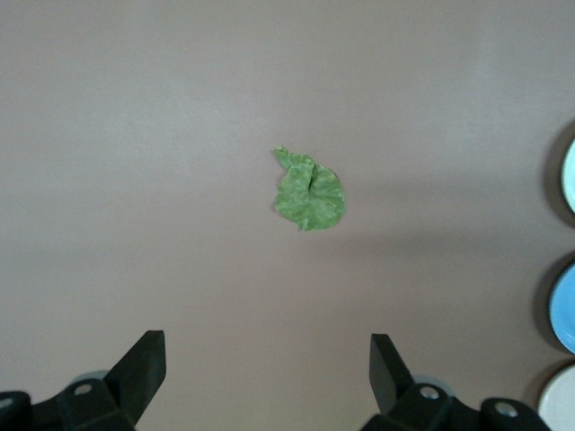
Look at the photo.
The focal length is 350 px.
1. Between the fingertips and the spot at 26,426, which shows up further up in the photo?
the fingertips
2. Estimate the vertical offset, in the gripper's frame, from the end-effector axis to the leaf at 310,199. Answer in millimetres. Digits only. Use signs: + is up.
59
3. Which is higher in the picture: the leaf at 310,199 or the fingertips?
the leaf at 310,199
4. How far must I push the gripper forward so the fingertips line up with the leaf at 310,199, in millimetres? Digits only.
393
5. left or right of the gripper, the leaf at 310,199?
right
